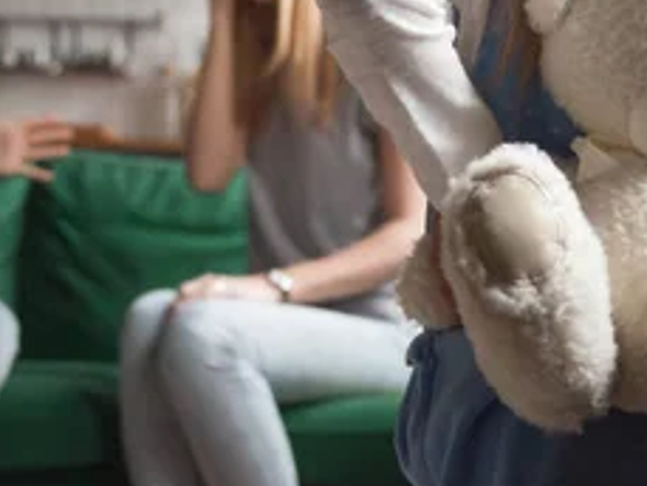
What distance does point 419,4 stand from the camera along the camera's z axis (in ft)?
2.87

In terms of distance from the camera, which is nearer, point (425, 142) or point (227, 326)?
point (425, 142)

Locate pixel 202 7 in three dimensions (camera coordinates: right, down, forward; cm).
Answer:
(-40, -78, 581)

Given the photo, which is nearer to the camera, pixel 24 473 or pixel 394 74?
pixel 394 74

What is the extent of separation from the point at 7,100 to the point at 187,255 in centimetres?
310

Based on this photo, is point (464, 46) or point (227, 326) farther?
point (227, 326)

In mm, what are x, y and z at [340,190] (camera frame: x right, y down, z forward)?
(22, -70, 2334)

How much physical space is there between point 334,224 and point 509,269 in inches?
61.6

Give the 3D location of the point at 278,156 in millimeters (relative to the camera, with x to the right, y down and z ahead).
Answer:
(-61, -116, 2369)

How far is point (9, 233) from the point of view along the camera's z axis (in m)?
2.94

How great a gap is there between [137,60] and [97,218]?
3.00m

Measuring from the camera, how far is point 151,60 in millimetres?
5850

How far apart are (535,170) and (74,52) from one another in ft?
16.9

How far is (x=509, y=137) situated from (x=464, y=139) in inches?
2.9

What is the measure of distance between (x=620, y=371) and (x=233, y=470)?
143cm

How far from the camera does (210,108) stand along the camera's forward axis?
7.94 feet

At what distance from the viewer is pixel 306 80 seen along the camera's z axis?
7.62ft

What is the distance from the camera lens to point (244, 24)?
7.87 ft

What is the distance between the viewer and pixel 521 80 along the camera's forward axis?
95cm

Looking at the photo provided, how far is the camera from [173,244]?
291 cm

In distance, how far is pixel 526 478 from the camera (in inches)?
34.9
